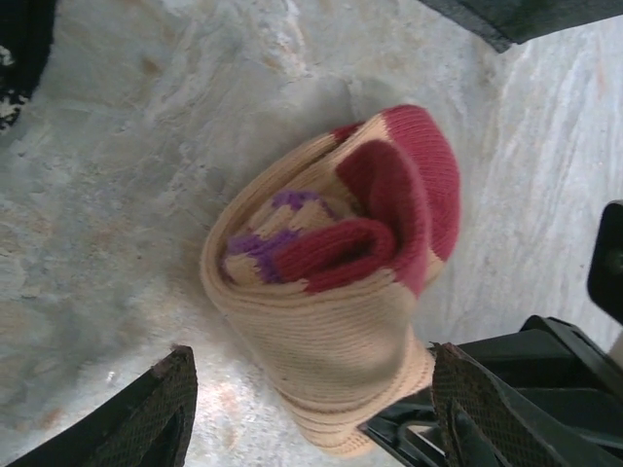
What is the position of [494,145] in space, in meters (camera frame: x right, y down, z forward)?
(0.109, -0.053, 0.225)

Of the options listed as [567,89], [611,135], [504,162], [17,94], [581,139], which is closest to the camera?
[17,94]

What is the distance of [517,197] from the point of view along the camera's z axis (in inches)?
9.87

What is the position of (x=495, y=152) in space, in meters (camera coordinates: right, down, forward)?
(0.111, -0.050, 0.227)

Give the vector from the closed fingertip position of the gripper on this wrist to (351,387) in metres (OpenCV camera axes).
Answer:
(0.010, 0.008, 0.007)

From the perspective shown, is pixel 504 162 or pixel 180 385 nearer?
pixel 180 385

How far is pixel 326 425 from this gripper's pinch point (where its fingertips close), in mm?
30

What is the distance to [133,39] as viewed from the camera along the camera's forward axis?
99 millimetres

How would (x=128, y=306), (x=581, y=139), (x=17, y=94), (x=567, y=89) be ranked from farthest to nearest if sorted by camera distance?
1. (x=581, y=139)
2. (x=567, y=89)
3. (x=128, y=306)
4. (x=17, y=94)

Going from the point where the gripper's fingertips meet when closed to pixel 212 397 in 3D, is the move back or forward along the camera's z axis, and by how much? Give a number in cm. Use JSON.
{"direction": "forward", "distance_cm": 2.6}

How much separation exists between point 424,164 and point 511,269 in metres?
0.150

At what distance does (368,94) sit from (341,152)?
0.129 feet

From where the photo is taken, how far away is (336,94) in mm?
144

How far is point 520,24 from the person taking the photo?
194 millimetres

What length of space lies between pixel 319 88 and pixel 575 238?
1.008 feet

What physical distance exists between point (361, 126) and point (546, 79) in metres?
0.210

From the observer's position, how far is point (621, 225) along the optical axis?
0.130 meters

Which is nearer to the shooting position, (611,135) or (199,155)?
(199,155)

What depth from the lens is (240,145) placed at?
12.1cm

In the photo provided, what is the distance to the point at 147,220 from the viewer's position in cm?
10.5

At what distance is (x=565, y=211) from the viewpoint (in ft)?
1.022

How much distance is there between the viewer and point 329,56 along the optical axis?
0.141m

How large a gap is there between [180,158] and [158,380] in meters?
0.062

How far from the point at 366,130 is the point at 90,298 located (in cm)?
10.1

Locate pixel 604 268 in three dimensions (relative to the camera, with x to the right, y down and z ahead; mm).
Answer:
(105, 12, 134)

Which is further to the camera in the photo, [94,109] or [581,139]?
[581,139]

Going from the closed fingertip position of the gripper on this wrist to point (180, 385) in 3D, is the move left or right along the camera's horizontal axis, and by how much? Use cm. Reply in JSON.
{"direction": "left", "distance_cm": 3.0}
